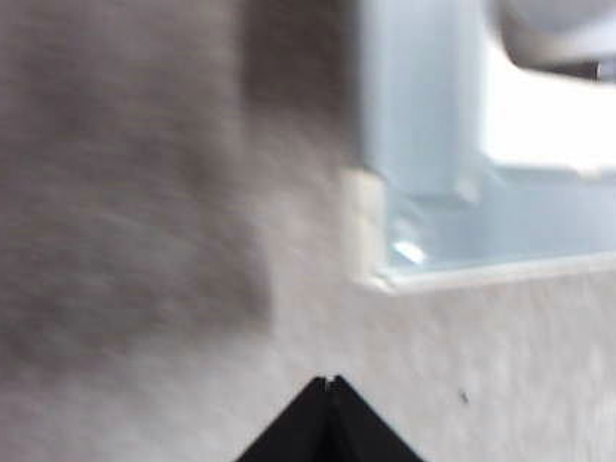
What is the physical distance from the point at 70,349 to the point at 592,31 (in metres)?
0.193

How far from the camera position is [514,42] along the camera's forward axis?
0.661ft

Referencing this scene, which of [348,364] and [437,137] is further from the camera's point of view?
[348,364]

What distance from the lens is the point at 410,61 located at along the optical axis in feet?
0.388

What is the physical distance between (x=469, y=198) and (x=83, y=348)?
0.257 feet

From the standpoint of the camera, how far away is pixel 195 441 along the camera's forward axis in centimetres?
14.5

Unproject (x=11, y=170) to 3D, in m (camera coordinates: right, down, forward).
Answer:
(-0.051, -0.010, 0.119)

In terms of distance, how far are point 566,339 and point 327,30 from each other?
142 millimetres

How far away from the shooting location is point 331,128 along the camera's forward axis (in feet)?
0.531

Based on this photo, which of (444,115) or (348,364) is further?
(348,364)

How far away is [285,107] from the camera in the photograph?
0.153 metres

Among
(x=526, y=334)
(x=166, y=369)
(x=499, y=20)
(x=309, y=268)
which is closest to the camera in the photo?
(x=166, y=369)

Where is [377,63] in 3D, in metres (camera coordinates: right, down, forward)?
(0.012, -0.028, 0.114)

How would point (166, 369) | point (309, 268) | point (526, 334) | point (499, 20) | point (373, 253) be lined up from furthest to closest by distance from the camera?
point (526, 334) > point (499, 20) > point (309, 268) > point (166, 369) > point (373, 253)

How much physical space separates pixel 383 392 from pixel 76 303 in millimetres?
88

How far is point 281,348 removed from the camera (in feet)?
0.516

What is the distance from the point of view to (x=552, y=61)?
214 mm

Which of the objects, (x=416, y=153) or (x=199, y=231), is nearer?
(x=416, y=153)

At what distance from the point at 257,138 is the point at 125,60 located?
0.032 metres

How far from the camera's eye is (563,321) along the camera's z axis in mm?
232

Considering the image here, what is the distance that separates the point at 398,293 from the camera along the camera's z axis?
18.1cm

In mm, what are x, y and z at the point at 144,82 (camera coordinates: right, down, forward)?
(-31, -29, 133)
